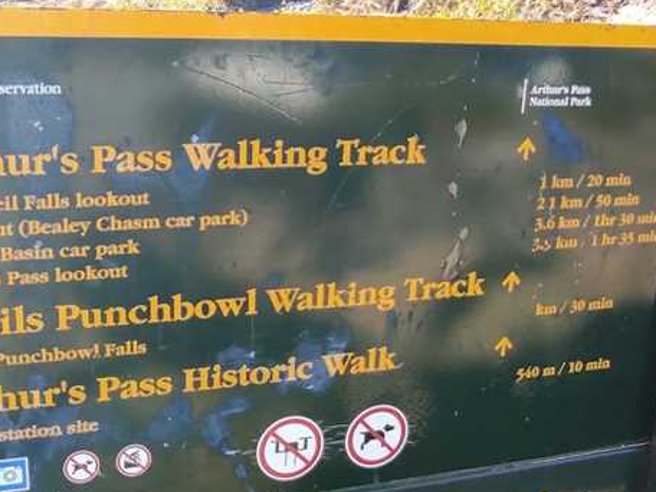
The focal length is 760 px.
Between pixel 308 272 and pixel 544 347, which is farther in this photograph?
pixel 544 347

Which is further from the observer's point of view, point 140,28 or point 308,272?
point 308,272

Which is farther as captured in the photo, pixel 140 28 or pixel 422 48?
pixel 422 48

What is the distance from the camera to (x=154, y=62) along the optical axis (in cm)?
142

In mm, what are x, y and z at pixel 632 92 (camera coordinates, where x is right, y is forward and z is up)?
(704, 1884, 358)

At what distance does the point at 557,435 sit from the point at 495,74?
37.2 inches

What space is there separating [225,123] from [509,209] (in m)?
0.72

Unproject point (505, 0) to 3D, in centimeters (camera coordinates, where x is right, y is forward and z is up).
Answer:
(125, 566, 176)

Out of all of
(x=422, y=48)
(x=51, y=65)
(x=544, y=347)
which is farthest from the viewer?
(x=544, y=347)

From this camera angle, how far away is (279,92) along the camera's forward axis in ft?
5.01

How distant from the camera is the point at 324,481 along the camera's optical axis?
5.89 feet

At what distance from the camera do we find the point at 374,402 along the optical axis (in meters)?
1.80

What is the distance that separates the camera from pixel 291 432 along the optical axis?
1.73 meters

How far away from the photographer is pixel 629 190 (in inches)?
76.7

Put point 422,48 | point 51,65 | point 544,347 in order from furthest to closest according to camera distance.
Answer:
point 544,347
point 422,48
point 51,65

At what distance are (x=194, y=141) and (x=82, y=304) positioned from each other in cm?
39

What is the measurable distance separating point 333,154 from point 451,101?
0.30 meters

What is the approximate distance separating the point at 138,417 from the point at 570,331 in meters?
1.09

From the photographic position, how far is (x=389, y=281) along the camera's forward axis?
1.74 m

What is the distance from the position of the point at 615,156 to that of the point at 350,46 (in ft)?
2.44

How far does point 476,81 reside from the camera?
67.6 inches

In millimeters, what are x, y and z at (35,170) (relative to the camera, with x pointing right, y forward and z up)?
(-543, 1353, 141)

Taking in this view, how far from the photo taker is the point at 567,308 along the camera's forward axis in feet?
6.44
